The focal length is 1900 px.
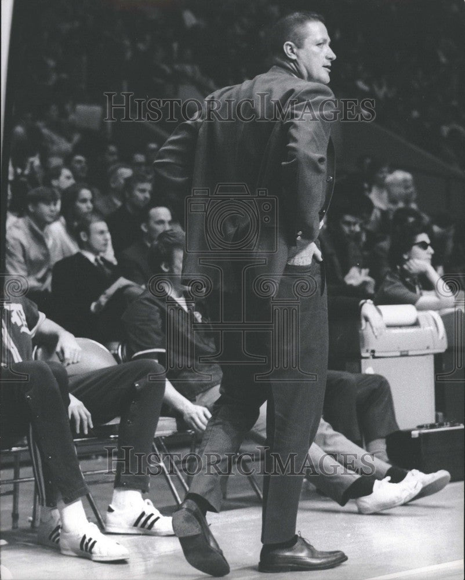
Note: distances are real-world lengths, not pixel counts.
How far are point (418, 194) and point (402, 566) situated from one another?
9.17 meters

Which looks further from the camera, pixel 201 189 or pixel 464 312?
pixel 464 312

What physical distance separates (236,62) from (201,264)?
30.5ft

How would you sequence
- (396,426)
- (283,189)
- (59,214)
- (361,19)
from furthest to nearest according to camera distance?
1. (361,19)
2. (59,214)
3. (396,426)
4. (283,189)

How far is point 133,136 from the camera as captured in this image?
14.9 meters

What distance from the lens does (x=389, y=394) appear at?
8.00 meters

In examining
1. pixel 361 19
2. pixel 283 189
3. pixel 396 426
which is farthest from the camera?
pixel 361 19

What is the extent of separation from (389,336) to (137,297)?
1.20 metres

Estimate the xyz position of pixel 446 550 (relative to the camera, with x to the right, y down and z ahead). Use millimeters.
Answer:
(701, 851, 6207)

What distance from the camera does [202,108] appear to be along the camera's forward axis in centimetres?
580

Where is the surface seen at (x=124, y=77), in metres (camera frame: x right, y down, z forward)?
(-0.86, -1.70, 15.16)

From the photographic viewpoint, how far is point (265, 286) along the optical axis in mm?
5578

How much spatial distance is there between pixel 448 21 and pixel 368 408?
9.73 metres

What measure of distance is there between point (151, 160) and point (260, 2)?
5.14m

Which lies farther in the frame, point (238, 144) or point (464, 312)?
point (464, 312)

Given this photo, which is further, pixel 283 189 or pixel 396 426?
pixel 396 426

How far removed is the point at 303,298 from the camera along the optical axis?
18.5 feet

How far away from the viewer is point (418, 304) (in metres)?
8.53

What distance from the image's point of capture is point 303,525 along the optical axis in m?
6.92

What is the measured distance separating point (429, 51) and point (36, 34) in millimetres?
4648

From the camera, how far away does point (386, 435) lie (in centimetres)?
793

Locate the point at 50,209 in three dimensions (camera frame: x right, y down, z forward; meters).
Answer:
(-0.89, -0.39, 9.22)

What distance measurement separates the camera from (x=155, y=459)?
7371 millimetres
